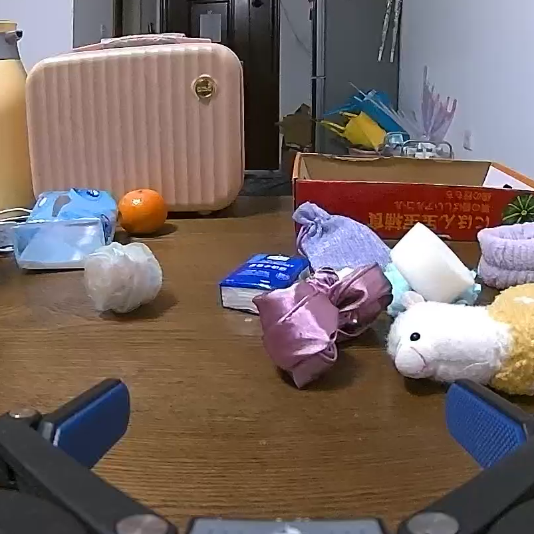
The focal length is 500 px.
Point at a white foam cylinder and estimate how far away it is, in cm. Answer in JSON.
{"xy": [426, 263], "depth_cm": 33.0}
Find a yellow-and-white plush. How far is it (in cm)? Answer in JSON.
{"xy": [508, 344], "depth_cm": 27.5}
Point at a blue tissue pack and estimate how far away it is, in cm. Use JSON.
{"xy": [68, 223], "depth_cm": 47.7}
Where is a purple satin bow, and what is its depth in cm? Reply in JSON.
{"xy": [326, 308], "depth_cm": 31.2}
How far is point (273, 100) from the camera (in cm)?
485.1
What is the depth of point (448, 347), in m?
0.289
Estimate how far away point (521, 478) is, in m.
0.071
